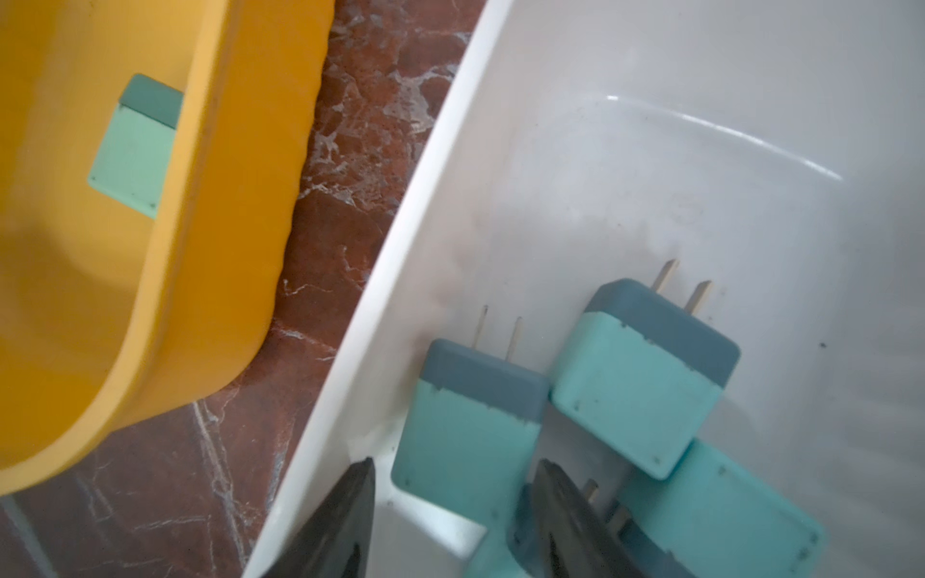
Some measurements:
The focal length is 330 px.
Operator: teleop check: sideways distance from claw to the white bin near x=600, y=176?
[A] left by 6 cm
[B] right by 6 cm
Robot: B
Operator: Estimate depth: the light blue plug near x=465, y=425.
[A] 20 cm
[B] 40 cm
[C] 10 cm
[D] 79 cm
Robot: C
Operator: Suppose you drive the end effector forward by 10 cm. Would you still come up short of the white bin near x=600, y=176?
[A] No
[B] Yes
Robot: A
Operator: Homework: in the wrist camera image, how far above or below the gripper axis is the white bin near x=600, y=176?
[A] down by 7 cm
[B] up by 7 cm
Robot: B
